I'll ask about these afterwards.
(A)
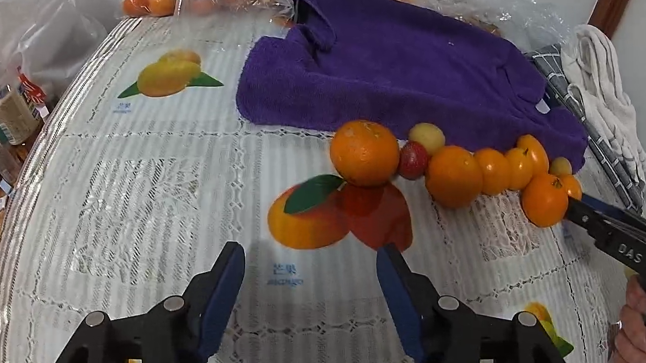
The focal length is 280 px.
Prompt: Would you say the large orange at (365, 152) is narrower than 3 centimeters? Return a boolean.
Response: false

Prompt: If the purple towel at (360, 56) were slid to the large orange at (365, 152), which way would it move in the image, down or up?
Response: down

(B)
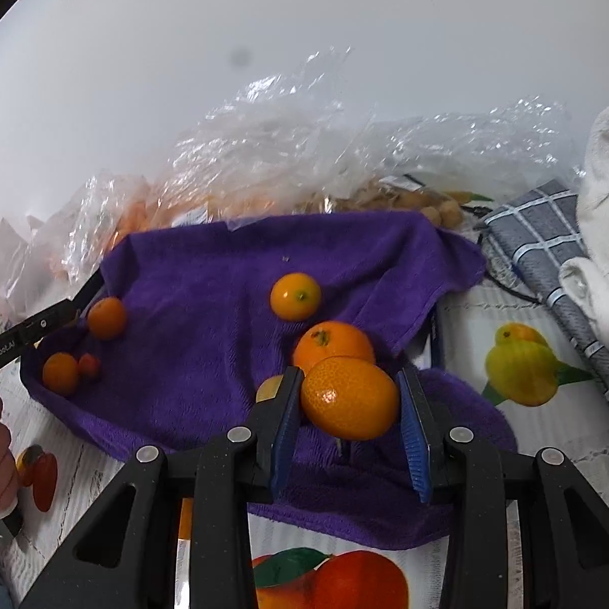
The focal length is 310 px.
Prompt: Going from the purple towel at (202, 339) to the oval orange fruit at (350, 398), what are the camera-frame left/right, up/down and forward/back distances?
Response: right 10.6 centimeters, down 0.3 centimeters and back 10.6 centimeters

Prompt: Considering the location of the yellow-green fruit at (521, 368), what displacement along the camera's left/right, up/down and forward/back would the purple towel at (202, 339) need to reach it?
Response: right 21.0 centimeters, down 1.3 centimeters and back 3.9 centimeters

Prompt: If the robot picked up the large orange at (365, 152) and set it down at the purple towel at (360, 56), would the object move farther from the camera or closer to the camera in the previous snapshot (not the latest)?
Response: farther

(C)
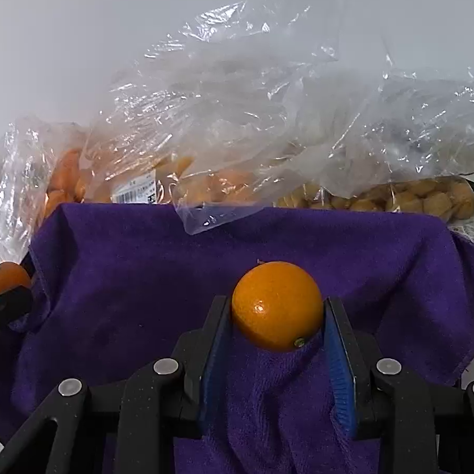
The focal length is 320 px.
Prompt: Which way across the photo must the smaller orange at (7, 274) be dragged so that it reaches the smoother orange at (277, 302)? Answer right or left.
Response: right

